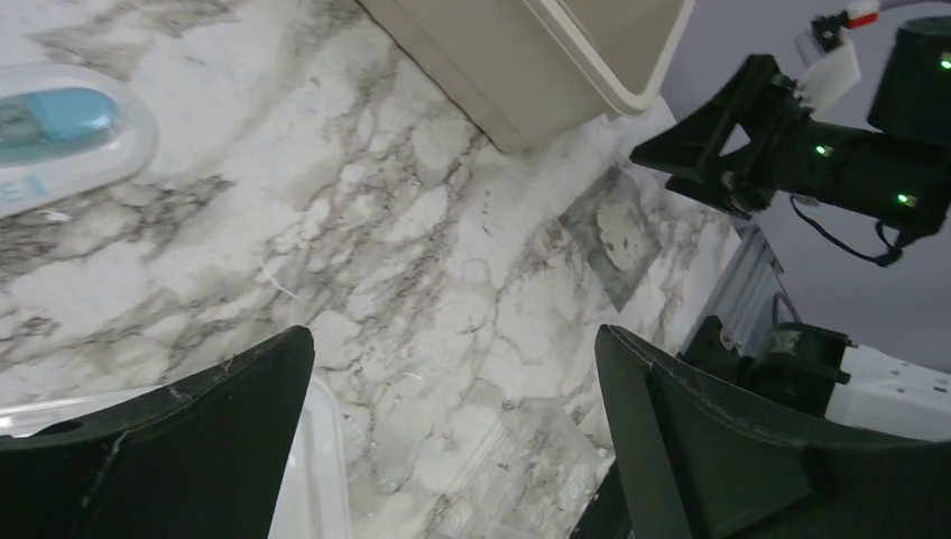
The beige bin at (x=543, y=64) lies roughly 26.7 cm from the fingertips.
